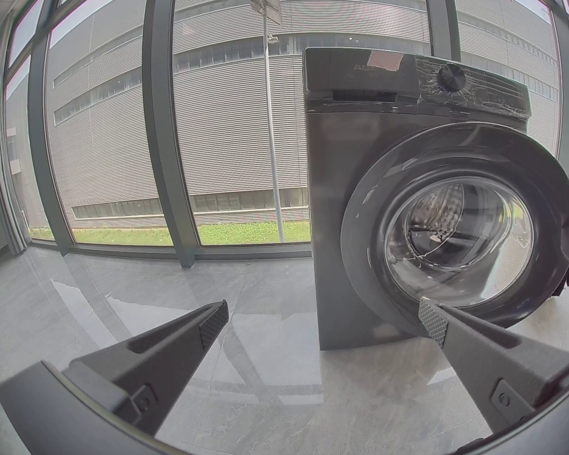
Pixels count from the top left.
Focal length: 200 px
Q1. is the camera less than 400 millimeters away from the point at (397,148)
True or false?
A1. true

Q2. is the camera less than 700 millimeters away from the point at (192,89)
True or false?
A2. false

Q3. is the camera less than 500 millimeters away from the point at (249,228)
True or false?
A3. false

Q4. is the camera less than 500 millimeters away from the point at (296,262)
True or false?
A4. false

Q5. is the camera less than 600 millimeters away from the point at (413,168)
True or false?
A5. true

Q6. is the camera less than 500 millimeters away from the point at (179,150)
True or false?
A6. false

